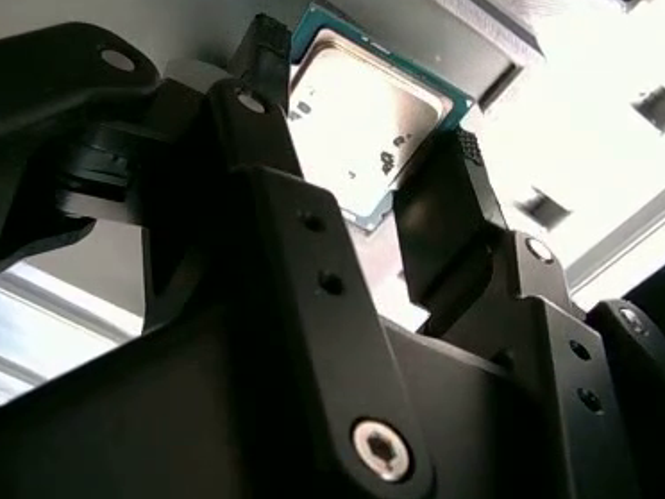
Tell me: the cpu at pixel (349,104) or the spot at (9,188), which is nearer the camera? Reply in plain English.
Between the cpu at pixel (349,104) and the spot at (9,188), the one that comes first in depth is the spot at (9,188).
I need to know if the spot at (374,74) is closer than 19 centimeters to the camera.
yep
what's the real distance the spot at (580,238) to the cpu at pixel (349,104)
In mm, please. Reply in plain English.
In the real scene, the spot at (580,238) and the cpu at pixel (349,104) are separated by 97 millimeters, point to point.
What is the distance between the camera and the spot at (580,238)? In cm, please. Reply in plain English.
The z-distance from the camera to the spot at (580,238) is 20.9 centimeters.
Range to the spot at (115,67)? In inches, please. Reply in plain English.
The spot at (115,67) lies at roughly 4.2 inches from the camera.
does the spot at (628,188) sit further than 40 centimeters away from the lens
nope
